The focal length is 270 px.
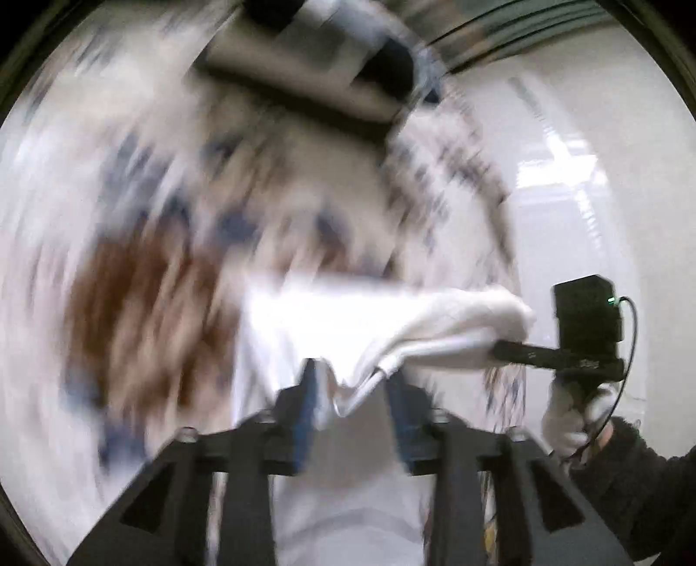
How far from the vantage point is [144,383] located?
141 millimetres

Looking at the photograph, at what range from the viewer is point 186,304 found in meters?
0.179

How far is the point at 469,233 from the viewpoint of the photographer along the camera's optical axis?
547 millimetres

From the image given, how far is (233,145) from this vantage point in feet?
0.745

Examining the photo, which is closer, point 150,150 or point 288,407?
point 288,407

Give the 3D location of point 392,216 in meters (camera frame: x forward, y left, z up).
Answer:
(0.379, -0.062, 0.115)

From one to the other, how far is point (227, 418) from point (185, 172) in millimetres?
213

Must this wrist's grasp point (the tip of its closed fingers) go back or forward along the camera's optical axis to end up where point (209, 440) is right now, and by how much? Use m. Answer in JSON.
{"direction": "back", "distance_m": 0.061}

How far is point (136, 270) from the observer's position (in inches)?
6.04

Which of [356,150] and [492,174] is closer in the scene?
[356,150]

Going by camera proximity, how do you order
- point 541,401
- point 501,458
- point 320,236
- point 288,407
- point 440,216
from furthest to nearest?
point 541,401 → point 440,216 → point 320,236 → point 288,407 → point 501,458

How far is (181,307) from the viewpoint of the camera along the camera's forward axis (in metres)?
0.175

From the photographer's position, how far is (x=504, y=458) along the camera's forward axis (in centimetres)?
6.0

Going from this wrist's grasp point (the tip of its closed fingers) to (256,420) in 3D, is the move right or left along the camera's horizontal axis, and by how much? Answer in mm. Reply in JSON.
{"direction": "left", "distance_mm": 31}

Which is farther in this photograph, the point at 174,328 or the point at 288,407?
the point at 174,328

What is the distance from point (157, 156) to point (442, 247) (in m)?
0.442

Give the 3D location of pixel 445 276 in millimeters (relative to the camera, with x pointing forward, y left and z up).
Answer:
(439, -163, 31)

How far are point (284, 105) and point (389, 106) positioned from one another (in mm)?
142

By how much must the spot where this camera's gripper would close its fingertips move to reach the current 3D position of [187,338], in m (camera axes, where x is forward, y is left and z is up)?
(0.044, 0.124, 0.002)

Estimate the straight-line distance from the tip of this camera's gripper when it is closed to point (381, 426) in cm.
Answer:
19.4

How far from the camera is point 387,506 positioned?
10.13 inches

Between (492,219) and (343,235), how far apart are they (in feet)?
1.745

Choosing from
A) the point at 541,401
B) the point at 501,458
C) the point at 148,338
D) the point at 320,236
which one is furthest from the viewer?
the point at 541,401

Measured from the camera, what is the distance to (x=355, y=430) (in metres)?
0.259

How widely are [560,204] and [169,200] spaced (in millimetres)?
1070

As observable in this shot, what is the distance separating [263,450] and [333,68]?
34.6cm

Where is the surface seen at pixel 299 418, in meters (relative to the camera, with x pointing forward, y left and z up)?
(0.080, 0.017, -0.041)
